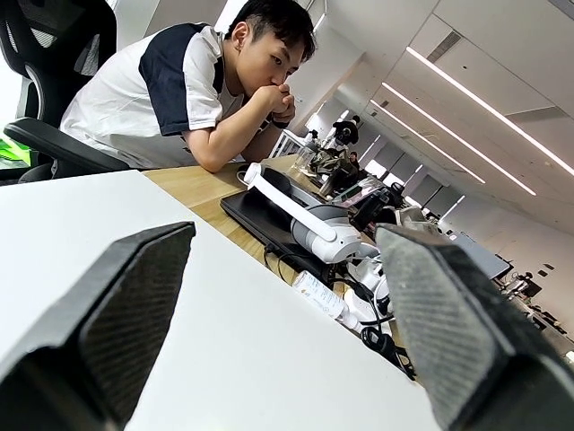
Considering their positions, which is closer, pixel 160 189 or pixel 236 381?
pixel 236 381

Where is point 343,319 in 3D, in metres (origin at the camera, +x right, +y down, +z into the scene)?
(0.092, 0.149, 0.426)

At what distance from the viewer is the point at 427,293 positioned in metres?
0.066

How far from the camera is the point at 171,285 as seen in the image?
0.082 meters

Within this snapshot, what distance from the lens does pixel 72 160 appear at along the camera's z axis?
554 mm

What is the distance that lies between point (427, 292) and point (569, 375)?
0.028 m

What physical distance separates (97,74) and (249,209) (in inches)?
22.41

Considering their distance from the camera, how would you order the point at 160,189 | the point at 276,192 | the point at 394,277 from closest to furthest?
the point at 394,277 → the point at 160,189 → the point at 276,192

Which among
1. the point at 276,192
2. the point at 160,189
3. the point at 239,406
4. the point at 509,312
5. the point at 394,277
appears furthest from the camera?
the point at 276,192

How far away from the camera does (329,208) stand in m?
0.529

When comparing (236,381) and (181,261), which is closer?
(181,261)

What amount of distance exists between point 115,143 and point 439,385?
0.806 m

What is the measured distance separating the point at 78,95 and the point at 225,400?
84.7 cm

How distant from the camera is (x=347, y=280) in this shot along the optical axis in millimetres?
531

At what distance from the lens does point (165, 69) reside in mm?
628

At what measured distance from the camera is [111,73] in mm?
680

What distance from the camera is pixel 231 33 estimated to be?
2.348ft

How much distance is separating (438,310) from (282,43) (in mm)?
791

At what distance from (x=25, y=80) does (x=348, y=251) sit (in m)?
0.980

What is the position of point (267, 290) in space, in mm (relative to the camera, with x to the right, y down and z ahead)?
(-24, 89, 364)

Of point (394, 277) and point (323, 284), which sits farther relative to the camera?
point (323, 284)

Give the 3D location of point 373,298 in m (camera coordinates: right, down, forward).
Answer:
(0.164, 0.138, 0.506)

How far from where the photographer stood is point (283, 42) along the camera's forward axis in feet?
2.273
